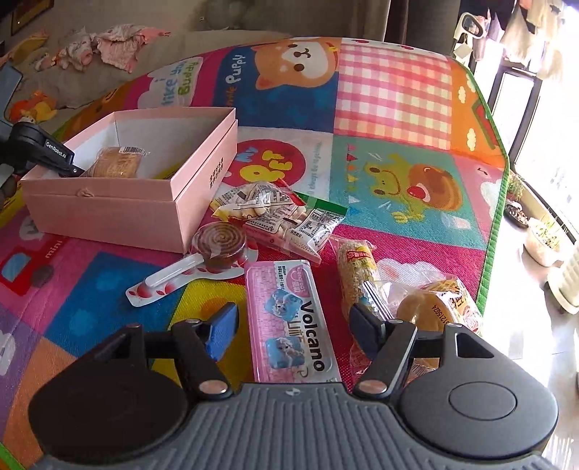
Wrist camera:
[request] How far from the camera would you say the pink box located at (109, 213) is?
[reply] Estimated at 178mm.
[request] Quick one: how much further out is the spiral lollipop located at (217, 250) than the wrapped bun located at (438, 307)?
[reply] The spiral lollipop located at (217, 250) is 69mm farther back.
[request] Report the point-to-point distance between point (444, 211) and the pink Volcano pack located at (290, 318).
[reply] Estimated: 259mm.
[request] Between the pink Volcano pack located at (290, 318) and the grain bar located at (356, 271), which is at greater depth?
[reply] The grain bar is the more distant one.
